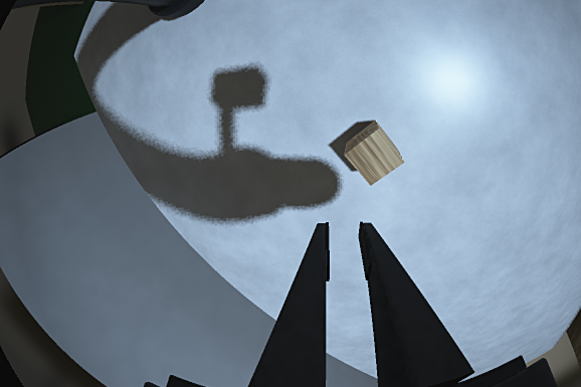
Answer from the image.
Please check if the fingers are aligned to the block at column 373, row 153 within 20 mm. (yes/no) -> no
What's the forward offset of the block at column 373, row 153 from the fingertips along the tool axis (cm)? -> 5.4 cm
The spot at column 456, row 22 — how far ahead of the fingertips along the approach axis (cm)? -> 7.7 cm
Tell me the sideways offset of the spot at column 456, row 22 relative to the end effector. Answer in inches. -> right 3.7 in
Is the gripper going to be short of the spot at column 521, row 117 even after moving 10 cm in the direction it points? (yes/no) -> no
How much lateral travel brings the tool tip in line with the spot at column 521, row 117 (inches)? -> right 6.8 in
